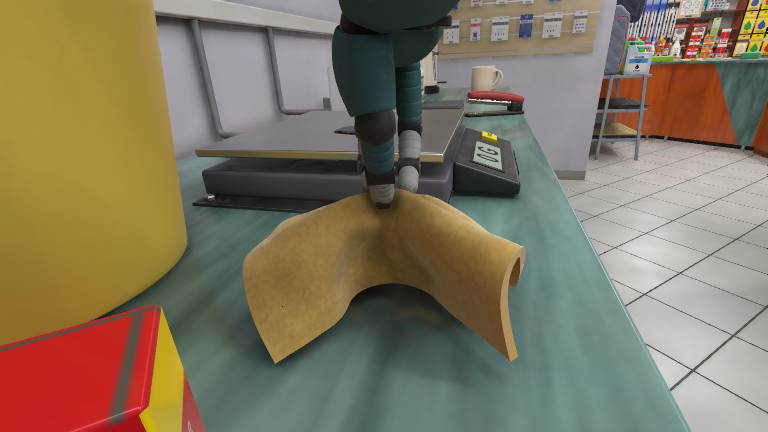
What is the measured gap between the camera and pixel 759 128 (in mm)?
3400

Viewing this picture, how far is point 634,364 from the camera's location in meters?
0.174

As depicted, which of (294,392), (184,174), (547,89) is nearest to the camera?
(294,392)

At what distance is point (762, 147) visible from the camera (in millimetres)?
3344

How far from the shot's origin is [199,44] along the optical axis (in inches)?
24.90

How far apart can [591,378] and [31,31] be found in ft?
0.999

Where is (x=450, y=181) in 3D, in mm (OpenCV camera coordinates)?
(68, -35, 367)

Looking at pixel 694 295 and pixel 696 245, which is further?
pixel 696 245

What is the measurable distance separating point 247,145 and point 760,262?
8.015 ft

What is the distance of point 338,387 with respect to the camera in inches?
6.70

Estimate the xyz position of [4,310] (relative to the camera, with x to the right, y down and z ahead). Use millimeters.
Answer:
(-199, 50, 189)

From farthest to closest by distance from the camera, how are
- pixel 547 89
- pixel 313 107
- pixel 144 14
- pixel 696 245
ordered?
pixel 547 89 → pixel 696 245 → pixel 313 107 → pixel 144 14

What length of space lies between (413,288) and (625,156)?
4162 mm

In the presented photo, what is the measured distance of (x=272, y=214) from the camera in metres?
0.371

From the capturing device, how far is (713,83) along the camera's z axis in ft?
11.801

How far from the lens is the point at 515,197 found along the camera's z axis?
15.06 inches

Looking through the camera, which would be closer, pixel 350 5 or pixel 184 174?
pixel 350 5

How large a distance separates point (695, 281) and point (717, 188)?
5.142 feet

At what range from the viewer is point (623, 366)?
174mm

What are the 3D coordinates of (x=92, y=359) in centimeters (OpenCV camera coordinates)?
(-5.1, 2.5, 6.3)

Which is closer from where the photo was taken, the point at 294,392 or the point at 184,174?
the point at 294,392

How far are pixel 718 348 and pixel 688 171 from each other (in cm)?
242.9
